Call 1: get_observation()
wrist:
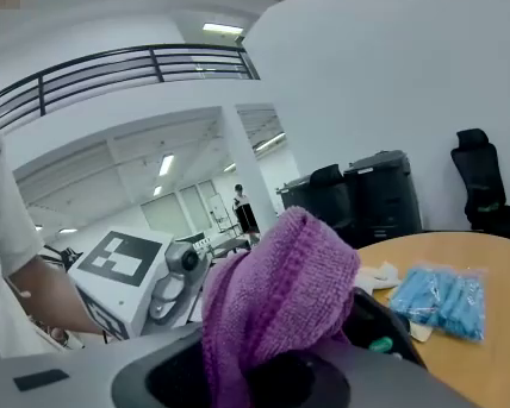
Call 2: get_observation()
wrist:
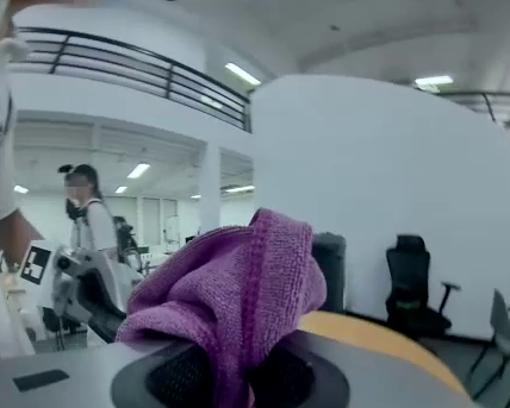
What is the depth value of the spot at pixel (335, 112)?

227 centimeters.

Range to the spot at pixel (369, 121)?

199 centimeters.

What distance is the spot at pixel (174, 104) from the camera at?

220 centimeters.

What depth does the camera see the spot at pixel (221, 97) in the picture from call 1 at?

235 centimeters.

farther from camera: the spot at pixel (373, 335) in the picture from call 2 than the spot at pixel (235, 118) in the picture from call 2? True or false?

False.

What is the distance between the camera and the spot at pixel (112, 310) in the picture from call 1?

9 centimeters.

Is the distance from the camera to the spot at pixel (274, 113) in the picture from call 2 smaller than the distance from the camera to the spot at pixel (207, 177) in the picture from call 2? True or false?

False.

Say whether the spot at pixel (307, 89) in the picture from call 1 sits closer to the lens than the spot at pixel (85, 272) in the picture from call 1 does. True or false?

False.

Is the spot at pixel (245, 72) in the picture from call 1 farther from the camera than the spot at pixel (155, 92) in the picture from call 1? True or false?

True.

